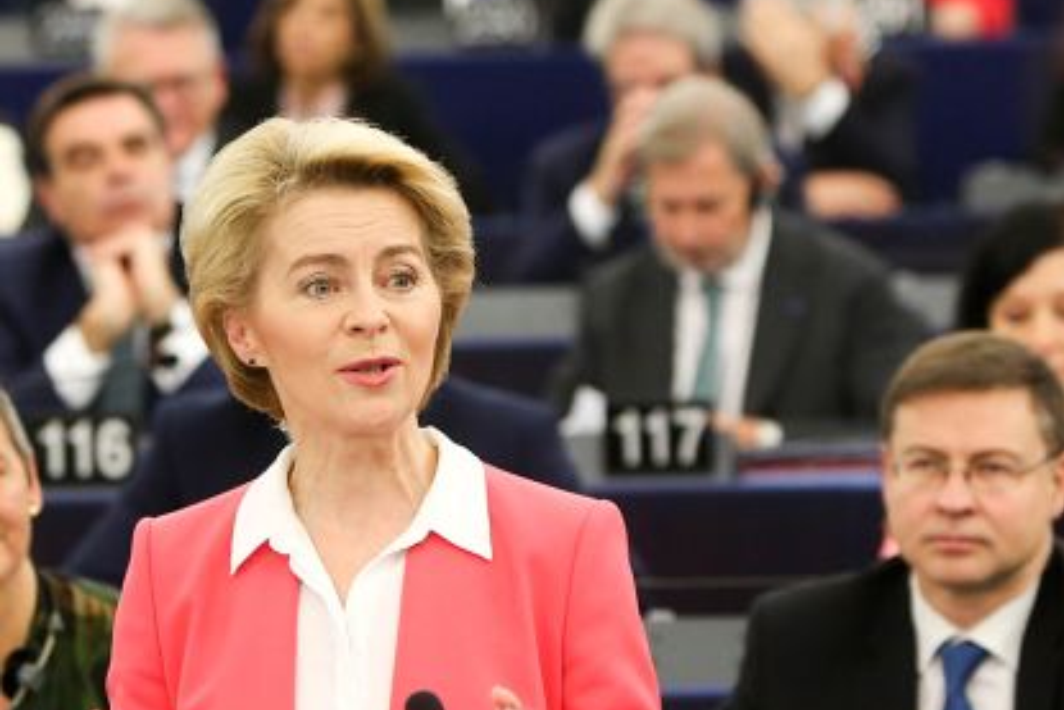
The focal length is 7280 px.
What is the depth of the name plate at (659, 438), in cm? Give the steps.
Edges: (603, 440), (715, 438)
True span ≈ 15.5 cm
Apparent span = √((715 − 603)² + (440 − 438)²) = 112 px
Distance from the camera = focal length × true span / apparent span = 7280 × 15.5 / 112 = 1007.5 cm
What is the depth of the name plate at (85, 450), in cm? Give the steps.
Edges: (32, 442), (141, 442)
True span ≈ 15.1 cm
Apparent span = 141 − 32 = 109 px
Distance from the camera = focal length × true span / apparent span = 7280 × 15.1 / 109 = 1008.5 cm
